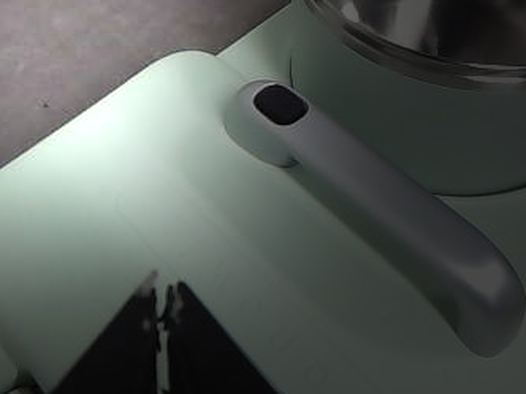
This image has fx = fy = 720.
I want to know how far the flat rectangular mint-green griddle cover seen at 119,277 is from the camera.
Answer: 30.4 cm
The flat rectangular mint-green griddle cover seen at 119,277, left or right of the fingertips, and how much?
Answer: Left 1.9 cm
